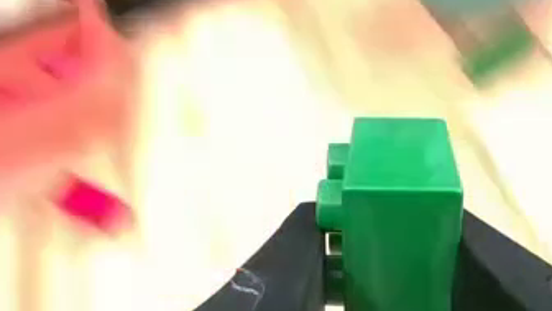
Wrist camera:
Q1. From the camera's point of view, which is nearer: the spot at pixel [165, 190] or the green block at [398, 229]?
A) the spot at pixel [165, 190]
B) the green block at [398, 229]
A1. B) the green block at [398, 229]

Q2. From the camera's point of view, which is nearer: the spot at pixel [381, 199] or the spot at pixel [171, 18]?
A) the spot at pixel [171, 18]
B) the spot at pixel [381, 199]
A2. B) the spot at pixel [381, 199]

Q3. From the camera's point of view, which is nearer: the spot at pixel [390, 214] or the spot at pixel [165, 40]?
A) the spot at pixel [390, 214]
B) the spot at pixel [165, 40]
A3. A) the spot at pixel [390, 214]

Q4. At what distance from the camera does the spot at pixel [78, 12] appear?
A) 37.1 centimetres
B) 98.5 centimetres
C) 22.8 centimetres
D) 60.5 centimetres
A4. D) 60.5 centimetres

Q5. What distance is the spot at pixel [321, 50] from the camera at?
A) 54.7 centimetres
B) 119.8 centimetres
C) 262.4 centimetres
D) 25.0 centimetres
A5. A) 54.7 centimetres

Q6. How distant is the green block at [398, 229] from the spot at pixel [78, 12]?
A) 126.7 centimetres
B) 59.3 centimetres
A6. B) 59.3 centimetres

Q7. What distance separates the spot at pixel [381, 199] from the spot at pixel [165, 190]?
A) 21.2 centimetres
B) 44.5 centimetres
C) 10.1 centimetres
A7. B) 44.5 centimetres

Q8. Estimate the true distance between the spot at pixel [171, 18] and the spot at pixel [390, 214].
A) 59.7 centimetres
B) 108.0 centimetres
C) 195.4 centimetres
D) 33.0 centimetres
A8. A) 59.7 centimetres

